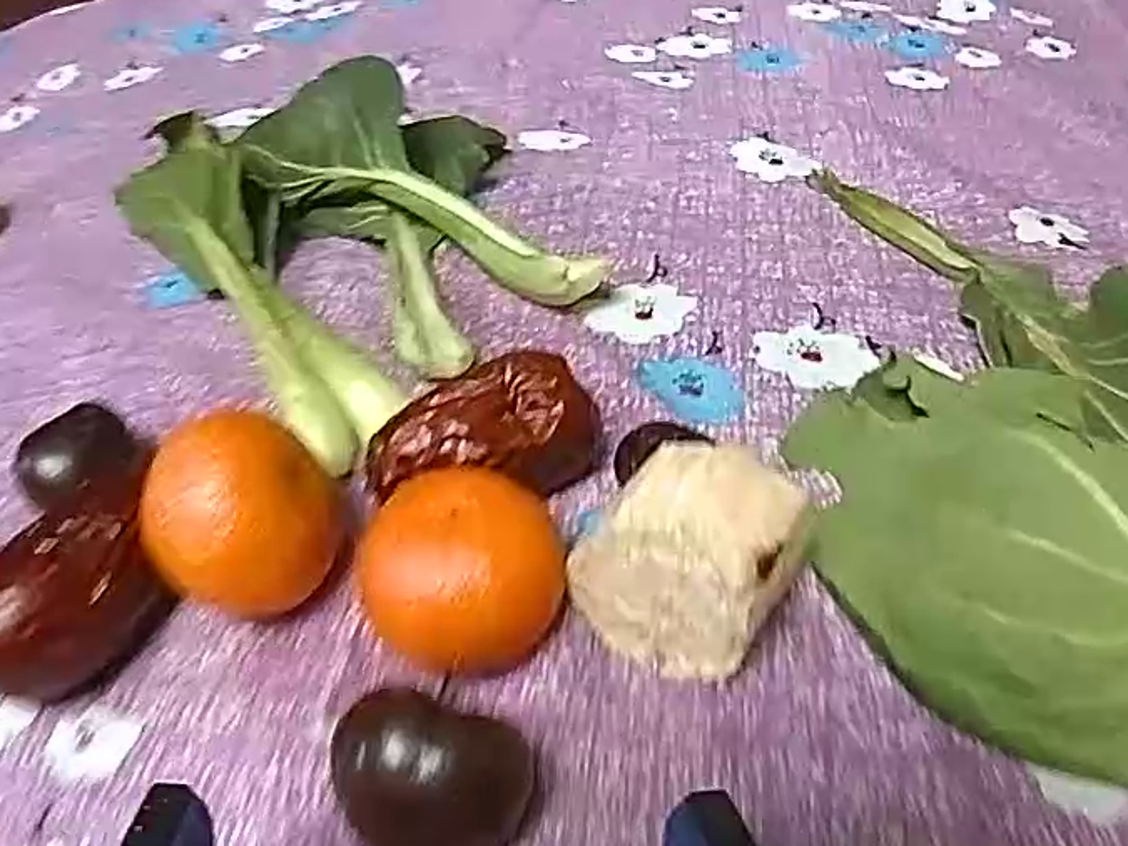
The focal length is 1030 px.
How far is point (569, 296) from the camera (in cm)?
23.0
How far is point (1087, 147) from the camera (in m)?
0.250
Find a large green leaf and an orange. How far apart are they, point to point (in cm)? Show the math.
Large green leaf: pixel (1093, 622), depth ≈ 13.8 cm
Orange: pixel (462, 569), depth ≈ 15.7 cm
Difference in the image plane ≈ 10.1 cm
Depth difference = 15.7 - 13.8 = 1.9 cm
Total distance = √(difference in the image plane² + depth difference²) = √(10.1² + 1.9²) = 10.3 cm
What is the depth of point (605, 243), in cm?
25.3
